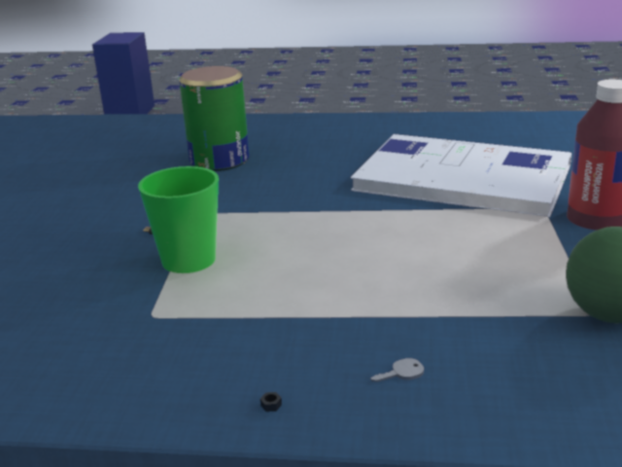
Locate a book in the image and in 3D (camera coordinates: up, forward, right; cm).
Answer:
[466,174], at (6.4, 84.4, 16.9)

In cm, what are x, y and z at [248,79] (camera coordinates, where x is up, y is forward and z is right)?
(89.3, 449.4, -36.4)

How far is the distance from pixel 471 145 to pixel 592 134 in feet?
0.724

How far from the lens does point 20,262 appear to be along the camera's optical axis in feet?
2.439

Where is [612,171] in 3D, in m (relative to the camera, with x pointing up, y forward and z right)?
(0.057, 0.718, 0.280)

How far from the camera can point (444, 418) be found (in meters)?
0.515

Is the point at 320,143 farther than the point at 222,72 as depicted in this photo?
Yes

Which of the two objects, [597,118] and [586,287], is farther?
[597,118]

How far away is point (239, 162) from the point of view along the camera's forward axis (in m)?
0.933

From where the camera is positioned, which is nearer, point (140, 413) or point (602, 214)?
point (140, 413)

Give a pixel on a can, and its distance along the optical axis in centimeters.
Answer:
(215, 118), 89.5 centimeters

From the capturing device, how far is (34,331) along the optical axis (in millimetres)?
634

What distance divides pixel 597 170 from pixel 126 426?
47.8cm

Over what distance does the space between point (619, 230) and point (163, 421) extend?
1.188 feet

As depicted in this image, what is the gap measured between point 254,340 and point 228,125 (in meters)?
0.367

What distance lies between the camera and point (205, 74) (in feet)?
2.973

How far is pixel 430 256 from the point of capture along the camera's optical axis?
715 millimetres

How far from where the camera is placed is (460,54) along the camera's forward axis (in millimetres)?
4768

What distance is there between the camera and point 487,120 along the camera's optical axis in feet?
3.444
